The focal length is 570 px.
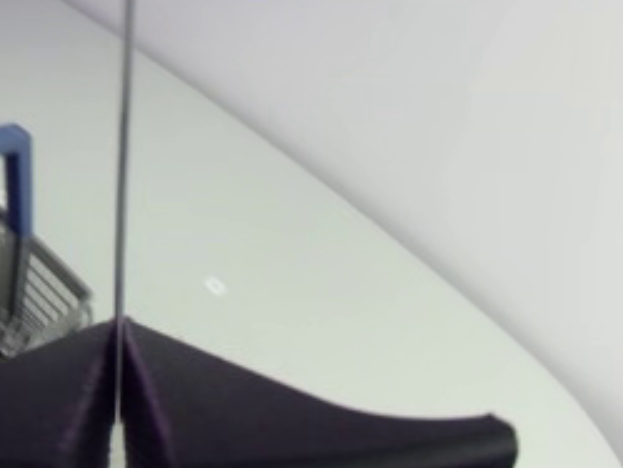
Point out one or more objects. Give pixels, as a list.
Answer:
- knife (128,61)

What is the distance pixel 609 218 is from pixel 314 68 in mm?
421

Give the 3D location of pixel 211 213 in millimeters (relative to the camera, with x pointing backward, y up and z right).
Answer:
(-630, 22, -112)

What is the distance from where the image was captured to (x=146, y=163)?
2.117 ft

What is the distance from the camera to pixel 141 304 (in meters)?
0.499

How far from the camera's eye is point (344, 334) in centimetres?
58.5

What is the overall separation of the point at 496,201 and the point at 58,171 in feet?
1.692

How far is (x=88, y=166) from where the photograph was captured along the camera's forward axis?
0.601m

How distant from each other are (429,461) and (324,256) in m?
0.613

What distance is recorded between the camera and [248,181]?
2.309 ft

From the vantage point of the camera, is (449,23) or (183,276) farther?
(449,23)

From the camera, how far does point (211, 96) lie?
825 millimetres

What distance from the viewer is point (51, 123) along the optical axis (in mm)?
627

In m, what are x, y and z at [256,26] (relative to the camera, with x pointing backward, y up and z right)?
(-0.740, 0.281, -0.065)

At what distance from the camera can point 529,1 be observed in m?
0.562

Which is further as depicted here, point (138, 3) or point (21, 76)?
point (138, 3)

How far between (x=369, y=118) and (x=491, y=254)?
232 mm

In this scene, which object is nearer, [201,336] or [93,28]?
[201,336]
